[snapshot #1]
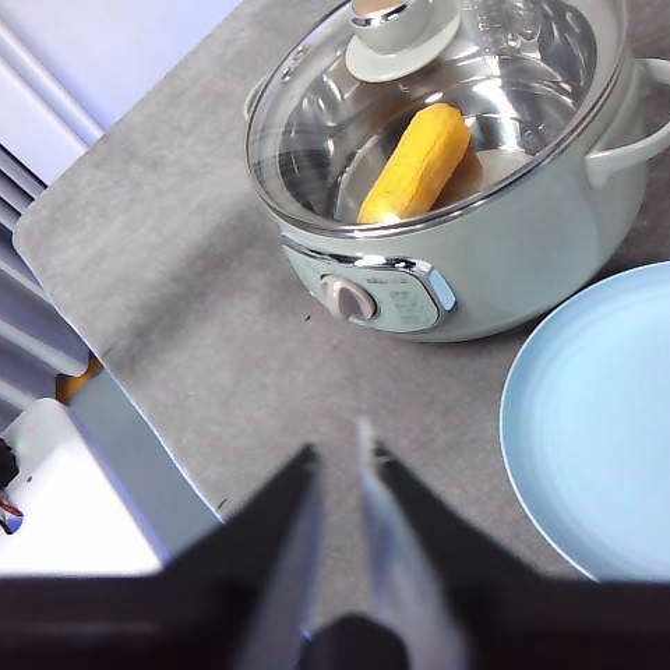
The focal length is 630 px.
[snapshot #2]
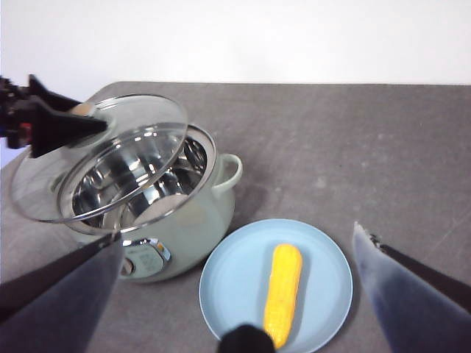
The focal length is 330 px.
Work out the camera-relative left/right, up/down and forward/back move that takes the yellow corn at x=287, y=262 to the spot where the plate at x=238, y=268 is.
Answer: Left by 6.4 cm, then down by 2.0 cm, then forward by 4.9 cm
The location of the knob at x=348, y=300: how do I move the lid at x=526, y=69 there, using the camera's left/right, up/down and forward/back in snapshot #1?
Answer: Left by 12.3 cm, then down by 16.2 cm, then back by 5.3 cm
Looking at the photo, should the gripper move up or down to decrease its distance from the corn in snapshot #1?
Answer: Up
